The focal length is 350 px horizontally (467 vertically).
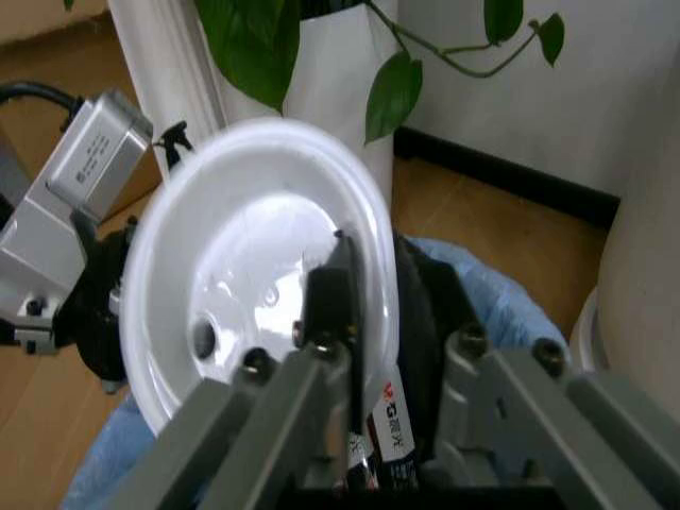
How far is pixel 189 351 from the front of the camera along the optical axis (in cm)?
12.7

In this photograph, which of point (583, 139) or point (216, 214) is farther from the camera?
point (583, 139)

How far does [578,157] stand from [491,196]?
0.643 feet

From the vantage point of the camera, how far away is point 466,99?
0.871 metres

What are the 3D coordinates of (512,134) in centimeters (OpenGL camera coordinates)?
(42.7, 22.7, -82.9)

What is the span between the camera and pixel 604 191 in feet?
2.440

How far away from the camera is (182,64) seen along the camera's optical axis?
0.795m

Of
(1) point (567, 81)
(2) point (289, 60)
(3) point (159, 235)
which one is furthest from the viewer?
(1) point (567, 81)

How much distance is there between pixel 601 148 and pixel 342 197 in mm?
822

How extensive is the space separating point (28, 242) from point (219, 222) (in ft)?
0.271

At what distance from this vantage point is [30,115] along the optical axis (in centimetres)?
79.3

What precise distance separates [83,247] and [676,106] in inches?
18.79

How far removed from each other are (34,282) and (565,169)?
0.924 meters

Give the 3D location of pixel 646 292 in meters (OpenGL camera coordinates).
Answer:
(0.322, -0.026, -0.352)

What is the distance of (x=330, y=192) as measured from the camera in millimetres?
130

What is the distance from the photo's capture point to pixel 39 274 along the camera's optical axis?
144 millimetres

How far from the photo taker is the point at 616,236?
41.2cm

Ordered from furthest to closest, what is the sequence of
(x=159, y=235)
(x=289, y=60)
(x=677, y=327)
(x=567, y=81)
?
(x=567, y=81) → (x=289, y=60) → (x=677, y=327) → (x=159, y=235)

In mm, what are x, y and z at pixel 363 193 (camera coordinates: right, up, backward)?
(10, 18, -124)

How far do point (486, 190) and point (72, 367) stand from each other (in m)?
1.025

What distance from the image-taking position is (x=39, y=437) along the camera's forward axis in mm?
638

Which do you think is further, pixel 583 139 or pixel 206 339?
pixel 583 139
